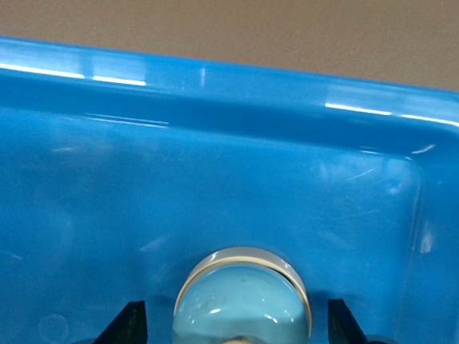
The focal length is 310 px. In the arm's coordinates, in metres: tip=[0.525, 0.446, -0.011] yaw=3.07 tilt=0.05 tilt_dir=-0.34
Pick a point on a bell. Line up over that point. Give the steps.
Bell: at (241, 322)
Going straight down, the gripper lands at: (236, 305)
Error right in the picture ≈ 0.006 m
Error up in the picture ≈ 0.014 m, ignoring height (the point only appears below the landing spot because of the viewpoint)
Picture right, in the arm's axes = (cos(yaw), sin(yaw)) = (cos(3.07), sin(3.07)) = (-0.997, 0.072)
Picture up, in the arm's axes = (-sin(yaw), cos(yaw)) = (-0.072, -0.997)
Move = error right * picture right + error up * picture up = 0.006 * (-0.997, 0.072) + 0.014 * (-0.072, -0.997) = (-0.007, -0.014) m
New position = tip + move = (0.525, 0.446) + (-0.007, -0.014) = (0.518, 0.432) m
Distance to move = sqrt((-0.007)^2 + (-0.014)^2) = 0.016 m
Lined up before the move (within 0.02 m)? 0.016 < 0.02, so yes
